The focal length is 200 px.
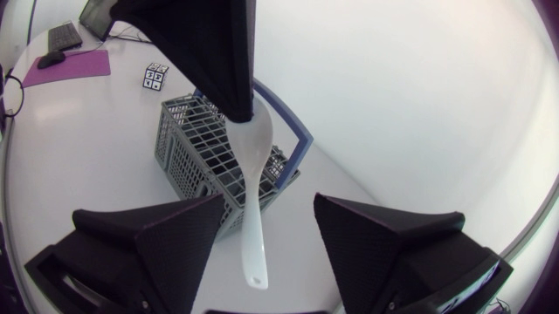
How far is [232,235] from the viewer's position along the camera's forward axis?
0.308 meters

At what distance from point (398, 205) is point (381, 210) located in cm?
73.7

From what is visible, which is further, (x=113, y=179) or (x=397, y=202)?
(x=397, y=202)

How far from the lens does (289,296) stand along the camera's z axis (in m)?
0.259

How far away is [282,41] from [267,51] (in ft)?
0.267

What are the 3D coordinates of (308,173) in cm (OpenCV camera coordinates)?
(10.9, 7.6, 57.3)

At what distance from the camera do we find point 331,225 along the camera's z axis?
88 mm

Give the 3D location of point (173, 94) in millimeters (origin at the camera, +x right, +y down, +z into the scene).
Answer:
(-295, -158, 532)

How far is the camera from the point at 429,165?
53.2 centimetres

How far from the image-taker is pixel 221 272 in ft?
0.810

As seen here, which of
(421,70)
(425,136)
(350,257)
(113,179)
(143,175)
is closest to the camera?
(350,257)

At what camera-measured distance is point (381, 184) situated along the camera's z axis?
64.7 centimetres

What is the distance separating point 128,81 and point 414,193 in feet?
3.381

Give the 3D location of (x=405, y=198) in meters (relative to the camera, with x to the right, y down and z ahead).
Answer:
(0.499, 0.191, 0.600)

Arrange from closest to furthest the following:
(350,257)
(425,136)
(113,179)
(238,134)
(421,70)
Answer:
(350,257) < (238,134) < (113,179) < (421,70) < (425,136)

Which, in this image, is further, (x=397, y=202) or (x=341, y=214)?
(x=397, y=202)

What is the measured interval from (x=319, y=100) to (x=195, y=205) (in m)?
0.693

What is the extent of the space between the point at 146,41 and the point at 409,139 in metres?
1.223

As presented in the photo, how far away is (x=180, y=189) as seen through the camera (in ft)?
0.992

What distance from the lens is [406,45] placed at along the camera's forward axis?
0.488 m

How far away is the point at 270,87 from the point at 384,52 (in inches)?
18.85

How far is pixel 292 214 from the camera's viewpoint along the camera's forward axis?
16.36 inches
